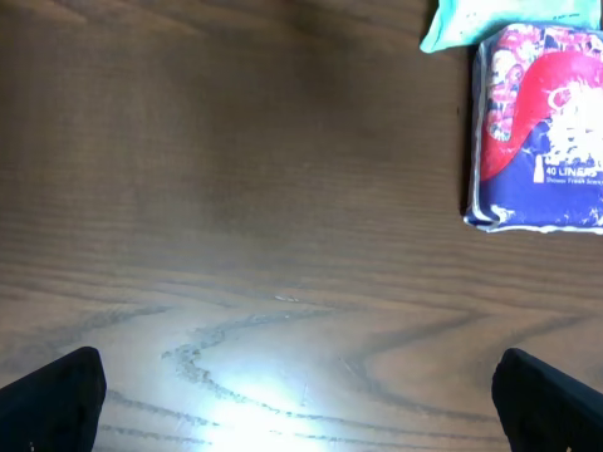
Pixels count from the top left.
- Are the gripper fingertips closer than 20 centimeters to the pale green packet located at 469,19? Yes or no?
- no
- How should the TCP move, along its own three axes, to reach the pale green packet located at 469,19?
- 12.2 centimeters to the right, then 7.8 centimeters up, then 25.3 centimeters forward
